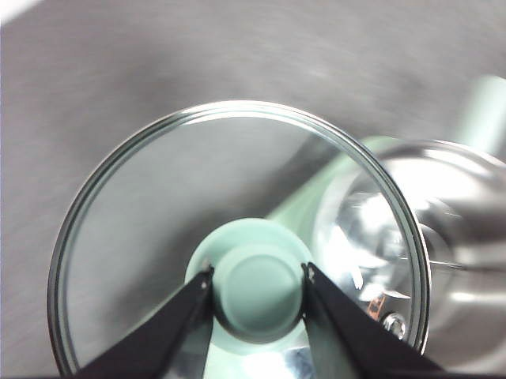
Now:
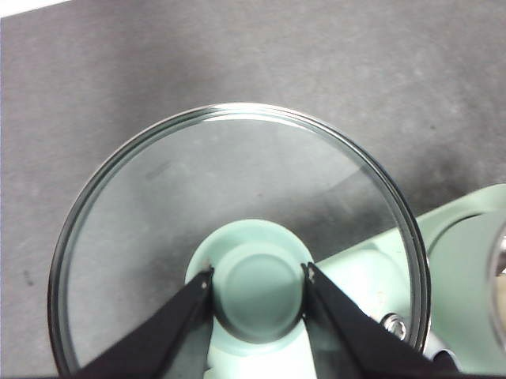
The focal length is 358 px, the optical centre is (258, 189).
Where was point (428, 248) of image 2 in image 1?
[301, 232]
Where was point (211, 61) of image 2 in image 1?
[57, 101]
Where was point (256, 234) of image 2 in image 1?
moved
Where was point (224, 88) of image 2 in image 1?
[77, 125]
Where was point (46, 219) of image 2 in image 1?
out of view
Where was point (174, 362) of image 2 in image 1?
on the gripper
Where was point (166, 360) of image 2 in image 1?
on the gripper
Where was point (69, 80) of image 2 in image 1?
out of view
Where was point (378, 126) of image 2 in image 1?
hidden
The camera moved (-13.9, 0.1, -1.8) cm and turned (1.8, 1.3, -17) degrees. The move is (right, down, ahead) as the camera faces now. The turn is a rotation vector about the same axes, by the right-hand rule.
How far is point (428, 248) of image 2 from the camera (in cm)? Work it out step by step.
Match in image 1: (301, 232)
Lens distortion: small
Corrected for the turn = (301, 232) rotated by (-1.8, -1.3, 17) degrees = (277, 253)
Shift in x = 277 - 428 = -151 px
Pixels from centre = 277 - 258 = 19 px
Depth = (focal length · move right - pixels from centre · move ahead) / shift = (358 · (-13.9) - 19 · (-1.8)) / (-151) = (-4976.2 - (-34.2)) / (-151) = -4942 / (-151) = 32.7 cm
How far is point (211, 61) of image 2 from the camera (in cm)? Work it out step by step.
Match in image 1: (57, 101)
Lens distortion: small
Corrected for the turn = (57, 101) rotated by (-1.8, -1.3, 17) degrees = (81, 56)
Shift in x = 81 - 211 = -130 px
Pixels from centre = 81 - 258 = -177 px
Depth = (focal length · move right - pixels from centre · move ahead) / shift = (358 · (-13.9) - (-177) · (-1.8)) / (-130) = (-4976.2 - 318.6) / (-130) = -5294.8 / (-130) = 40.7 cm
